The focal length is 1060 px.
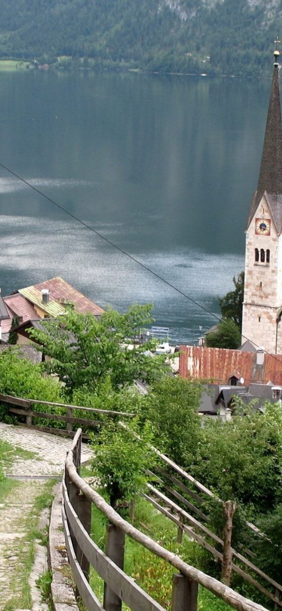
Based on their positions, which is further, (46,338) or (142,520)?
(46,338)

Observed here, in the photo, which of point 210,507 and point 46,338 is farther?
point 46,338

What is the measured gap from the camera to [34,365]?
19.7 meters

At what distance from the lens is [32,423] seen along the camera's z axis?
57.0 ft

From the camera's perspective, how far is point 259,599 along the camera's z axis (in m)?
13.2

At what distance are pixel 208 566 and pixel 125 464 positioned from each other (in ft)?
10.0

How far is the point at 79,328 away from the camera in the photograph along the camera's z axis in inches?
750

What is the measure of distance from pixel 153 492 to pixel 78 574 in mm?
6154

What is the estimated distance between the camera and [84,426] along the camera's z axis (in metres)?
16.0

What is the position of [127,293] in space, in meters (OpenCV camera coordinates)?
(-1.00, -0.84, 77.41)

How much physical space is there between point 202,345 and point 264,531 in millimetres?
53492

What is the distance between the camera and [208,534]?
12.6 m

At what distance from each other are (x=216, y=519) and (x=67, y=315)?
24.2ft

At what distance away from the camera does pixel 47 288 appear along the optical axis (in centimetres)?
5951

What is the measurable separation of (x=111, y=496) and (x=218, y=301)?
67647 mm

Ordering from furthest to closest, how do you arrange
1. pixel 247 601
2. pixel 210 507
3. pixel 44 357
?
pixel 44 357, pixel 210 507, pixel 247 601

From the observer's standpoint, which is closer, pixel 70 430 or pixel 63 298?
pixel 70 430

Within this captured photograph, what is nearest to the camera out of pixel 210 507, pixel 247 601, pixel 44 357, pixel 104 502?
pixel 247 601

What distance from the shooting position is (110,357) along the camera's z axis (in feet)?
60.5

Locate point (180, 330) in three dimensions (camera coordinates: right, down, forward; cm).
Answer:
(262, 165, 7036)

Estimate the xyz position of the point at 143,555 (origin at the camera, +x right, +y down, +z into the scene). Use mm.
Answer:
(23, 2143, 9095)

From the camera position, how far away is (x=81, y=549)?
546 cm

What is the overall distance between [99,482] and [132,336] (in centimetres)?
1012
